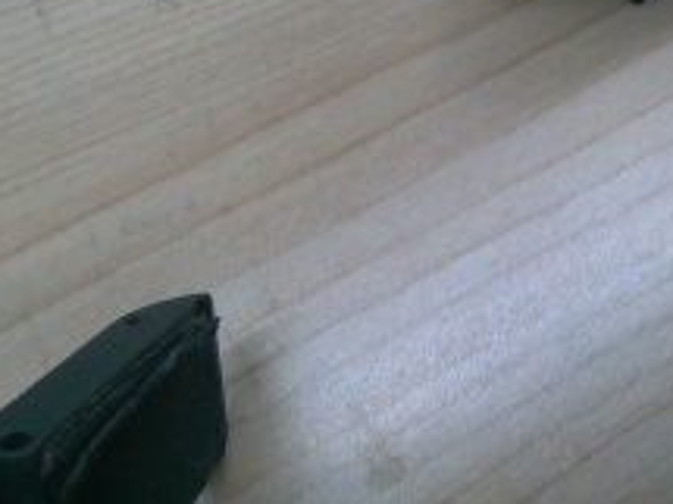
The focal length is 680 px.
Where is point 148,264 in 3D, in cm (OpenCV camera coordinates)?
(-3.0, 0.2, 11.7)

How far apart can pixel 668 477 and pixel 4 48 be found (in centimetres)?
13.6

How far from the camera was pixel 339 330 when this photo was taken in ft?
0.35

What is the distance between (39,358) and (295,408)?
1.64 inches

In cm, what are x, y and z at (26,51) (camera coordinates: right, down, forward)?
(-5.5, -3.6, 13.5)

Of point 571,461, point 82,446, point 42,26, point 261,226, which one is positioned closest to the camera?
point 82,446

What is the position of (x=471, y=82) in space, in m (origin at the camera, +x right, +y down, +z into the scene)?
(0.024, -0.030, 0.120)

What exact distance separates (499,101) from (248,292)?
0.177ft

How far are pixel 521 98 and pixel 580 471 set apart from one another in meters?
0.06

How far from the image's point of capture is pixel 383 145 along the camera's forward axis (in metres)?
0.12

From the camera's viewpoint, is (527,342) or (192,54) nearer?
(527,342)

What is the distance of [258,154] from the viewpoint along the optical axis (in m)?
0.12

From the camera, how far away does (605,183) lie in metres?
0.11

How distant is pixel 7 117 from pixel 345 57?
60 millimetres

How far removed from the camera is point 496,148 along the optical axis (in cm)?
11.5

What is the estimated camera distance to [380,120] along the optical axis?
0.12 meters

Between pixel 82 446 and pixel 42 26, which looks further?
pixel 42 26

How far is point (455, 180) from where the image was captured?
0.373 ft

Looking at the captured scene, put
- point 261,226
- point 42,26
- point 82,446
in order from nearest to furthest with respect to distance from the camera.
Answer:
point 82,446 → point 261,226 → point 42,26

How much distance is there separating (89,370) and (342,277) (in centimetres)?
4.8

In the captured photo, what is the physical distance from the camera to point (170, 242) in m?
0.12

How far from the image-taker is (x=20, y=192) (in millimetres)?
125

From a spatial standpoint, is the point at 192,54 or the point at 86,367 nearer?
the point at 86,367
